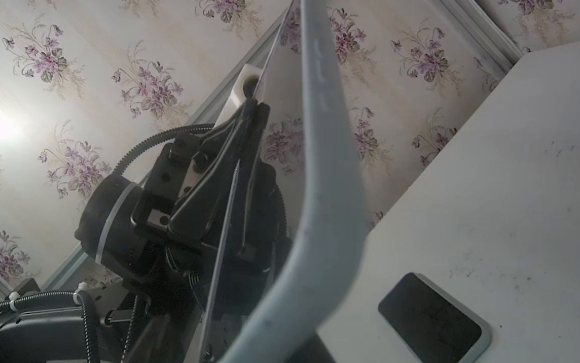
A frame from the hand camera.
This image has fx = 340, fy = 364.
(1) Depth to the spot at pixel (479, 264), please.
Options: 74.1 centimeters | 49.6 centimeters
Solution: 49.6 centimeters
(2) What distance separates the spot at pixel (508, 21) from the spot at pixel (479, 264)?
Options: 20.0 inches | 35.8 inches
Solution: 20.0 inches
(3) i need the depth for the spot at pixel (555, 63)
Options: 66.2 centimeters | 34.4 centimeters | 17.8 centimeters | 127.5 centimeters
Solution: 66.2 centimeters
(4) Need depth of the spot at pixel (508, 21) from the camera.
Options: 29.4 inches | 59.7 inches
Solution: 29.4 inches
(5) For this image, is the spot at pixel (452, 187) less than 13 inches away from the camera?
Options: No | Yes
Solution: No
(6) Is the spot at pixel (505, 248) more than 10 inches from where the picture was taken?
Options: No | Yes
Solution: Yes
